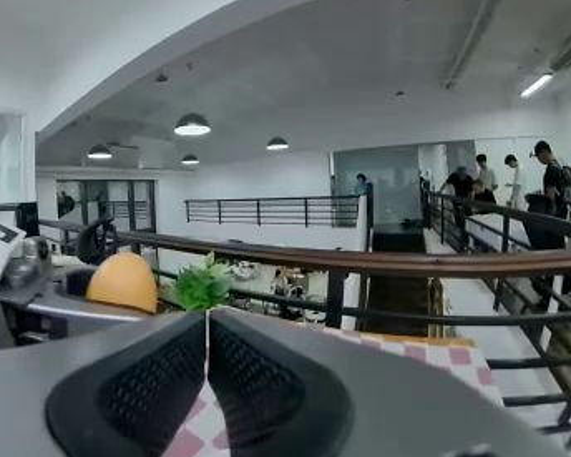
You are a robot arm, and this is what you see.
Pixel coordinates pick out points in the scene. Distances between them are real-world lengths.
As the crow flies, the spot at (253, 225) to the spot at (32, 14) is 682 centimeters.
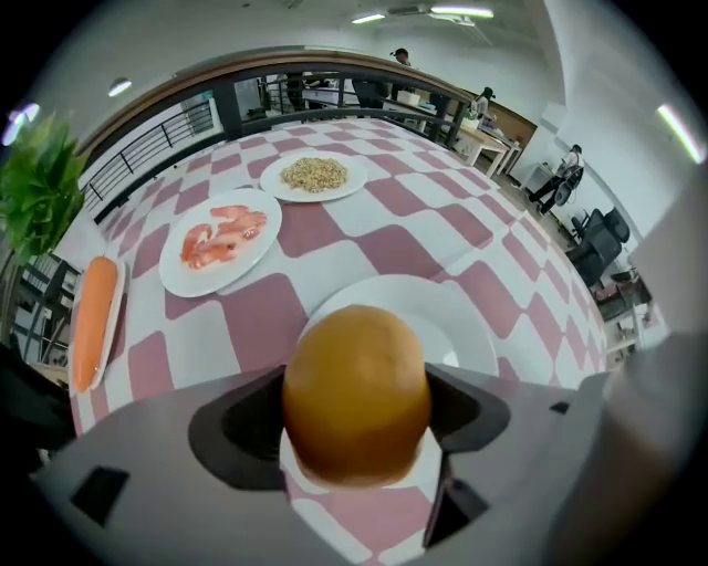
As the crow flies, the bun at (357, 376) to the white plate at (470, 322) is 12 centimeters.
